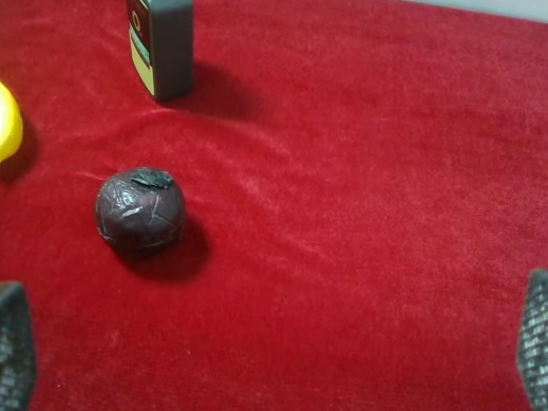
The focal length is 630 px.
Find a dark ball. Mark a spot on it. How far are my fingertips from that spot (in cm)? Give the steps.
Where the fingertips would meet: pixel (277, 324), depth: about 12.0 cm
Dark ball: pixel (140, 209), depth: about 39.1 cm
Ahead = object depth - fingertip depth = 39.1 - 12.0 = 27.1 cm
Right of the fingertips: about -7.3 cm
Down from the fingertips: about -0.1 cm
Total distance = sqrt(ahead^2 + right^2 + down^2) = sqrt(27.1^2 + (-7.3)^2 + (-0.1)^2) = 28.1 cm
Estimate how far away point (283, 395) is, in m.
0.37
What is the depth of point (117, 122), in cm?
50.5
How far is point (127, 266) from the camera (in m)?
0.42
